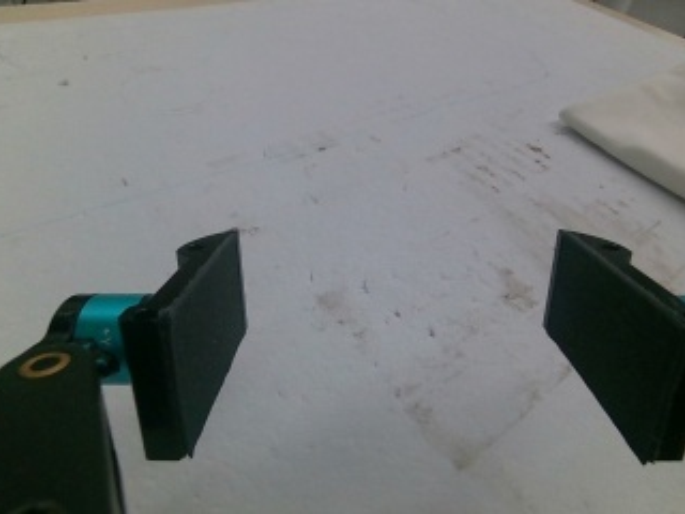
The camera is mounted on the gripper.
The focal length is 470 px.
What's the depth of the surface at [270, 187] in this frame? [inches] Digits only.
8.5

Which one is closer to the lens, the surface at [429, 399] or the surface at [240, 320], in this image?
surface at [240, 320]

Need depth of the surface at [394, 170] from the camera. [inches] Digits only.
9.3

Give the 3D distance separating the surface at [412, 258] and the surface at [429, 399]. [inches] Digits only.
2.5

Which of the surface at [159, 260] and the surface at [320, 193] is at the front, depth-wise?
surface at [159, 260]

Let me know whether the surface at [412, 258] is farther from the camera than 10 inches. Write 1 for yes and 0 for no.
0

